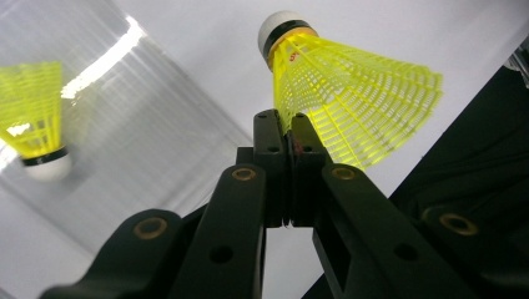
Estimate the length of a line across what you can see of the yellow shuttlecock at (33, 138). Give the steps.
True size ≈ 7.7 cm
Endpoints: (26, 65), (38, 179)
Apparent size = sqrt((38 - 26)^2 + (179 - 65)^2) = 115 px
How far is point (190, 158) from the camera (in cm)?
23.4
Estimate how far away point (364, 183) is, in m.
0.075
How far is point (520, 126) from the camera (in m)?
0.367
